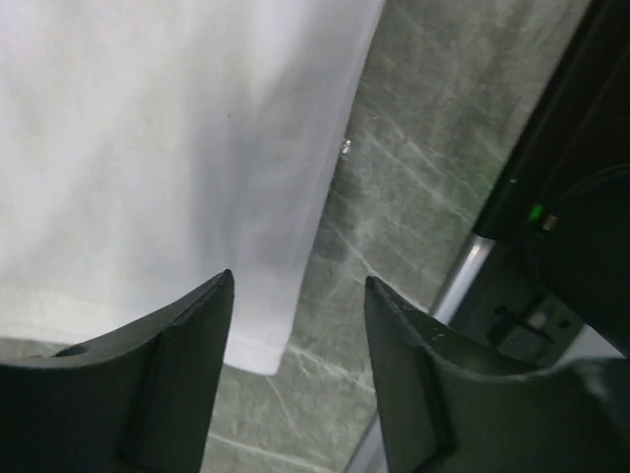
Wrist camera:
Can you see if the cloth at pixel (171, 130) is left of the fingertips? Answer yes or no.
Yes.
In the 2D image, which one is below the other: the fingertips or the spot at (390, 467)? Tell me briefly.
In the 2D image, the spot at (390, 467) is below the fingertips.
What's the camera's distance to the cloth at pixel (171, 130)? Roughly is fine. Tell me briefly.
14 centimeters, roughly.
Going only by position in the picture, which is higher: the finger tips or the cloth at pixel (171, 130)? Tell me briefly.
In the picture, the cloth at pixel (171, 130) appears higher than the finger tips.
